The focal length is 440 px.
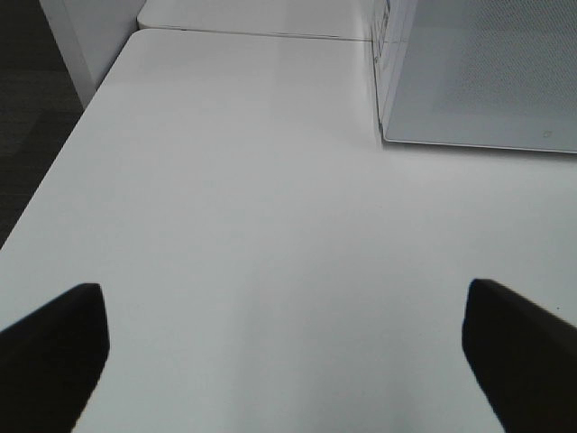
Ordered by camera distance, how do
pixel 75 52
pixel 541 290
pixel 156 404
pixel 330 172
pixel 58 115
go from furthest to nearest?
1. pixel 58 115
2. pixel 75 52
3. pixel 330 172
4. pixel 541 290
5. pixel 156 404

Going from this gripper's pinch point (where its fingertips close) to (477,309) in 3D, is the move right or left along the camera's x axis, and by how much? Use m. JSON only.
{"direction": "right", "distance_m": 0.049}

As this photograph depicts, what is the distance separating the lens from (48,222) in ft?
1.444

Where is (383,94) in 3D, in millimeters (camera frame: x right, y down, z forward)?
(106, -112, 489)

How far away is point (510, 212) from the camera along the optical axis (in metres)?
0.449

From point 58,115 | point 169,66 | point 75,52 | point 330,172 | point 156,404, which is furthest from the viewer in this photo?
point 58,115

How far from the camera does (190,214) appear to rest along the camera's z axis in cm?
44.7

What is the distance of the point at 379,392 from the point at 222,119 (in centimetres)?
35.1

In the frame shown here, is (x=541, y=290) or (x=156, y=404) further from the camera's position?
(x=541, y=290)

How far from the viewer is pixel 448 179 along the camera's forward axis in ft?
1.570

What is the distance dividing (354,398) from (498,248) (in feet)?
0.655

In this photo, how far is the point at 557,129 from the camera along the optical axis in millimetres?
470

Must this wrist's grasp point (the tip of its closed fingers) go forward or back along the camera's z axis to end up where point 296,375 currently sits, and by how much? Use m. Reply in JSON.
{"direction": "forward", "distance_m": 0.223}

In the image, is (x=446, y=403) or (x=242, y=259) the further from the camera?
(x=242, y=259)

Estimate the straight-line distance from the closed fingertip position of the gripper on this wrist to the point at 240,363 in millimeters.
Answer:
251

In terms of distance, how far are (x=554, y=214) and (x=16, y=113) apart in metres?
1.605

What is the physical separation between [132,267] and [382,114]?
303 mm

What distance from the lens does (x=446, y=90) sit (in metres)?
0.443

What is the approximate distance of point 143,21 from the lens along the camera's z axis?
0.692 metres

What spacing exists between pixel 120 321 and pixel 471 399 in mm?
282

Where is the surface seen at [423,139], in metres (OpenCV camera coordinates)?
(0.151, -0.063, 0.492)

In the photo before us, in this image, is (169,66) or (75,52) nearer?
(75,52)

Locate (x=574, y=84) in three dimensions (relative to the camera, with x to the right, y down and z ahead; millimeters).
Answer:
(276, -108, 430)

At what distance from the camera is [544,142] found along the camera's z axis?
19.08 inches

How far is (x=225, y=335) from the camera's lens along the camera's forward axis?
0.364m

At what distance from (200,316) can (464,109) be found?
0.327 meters

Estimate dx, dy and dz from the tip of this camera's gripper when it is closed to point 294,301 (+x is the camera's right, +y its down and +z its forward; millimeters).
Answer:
(7, 59, 264)
